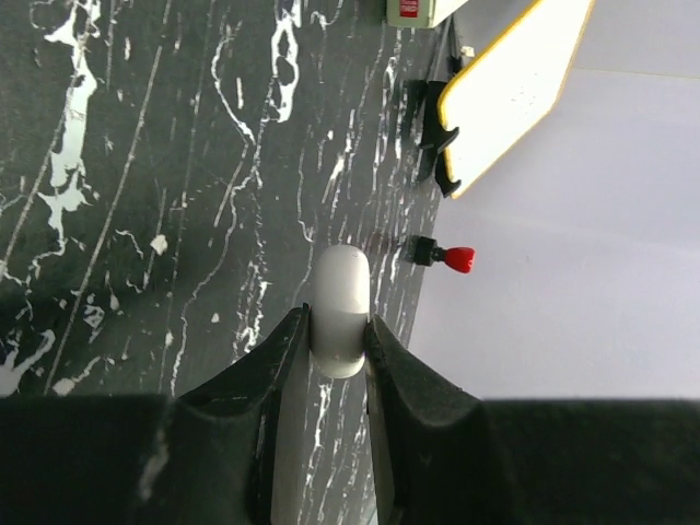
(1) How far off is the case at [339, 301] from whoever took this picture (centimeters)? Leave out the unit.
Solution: 13.8
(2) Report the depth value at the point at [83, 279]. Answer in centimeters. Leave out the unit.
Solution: 11.5
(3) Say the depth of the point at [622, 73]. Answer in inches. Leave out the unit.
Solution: 24.9
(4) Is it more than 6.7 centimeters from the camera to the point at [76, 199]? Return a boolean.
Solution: True
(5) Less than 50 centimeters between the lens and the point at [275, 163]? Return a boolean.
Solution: True
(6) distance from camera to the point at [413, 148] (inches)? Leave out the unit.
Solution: 17.6
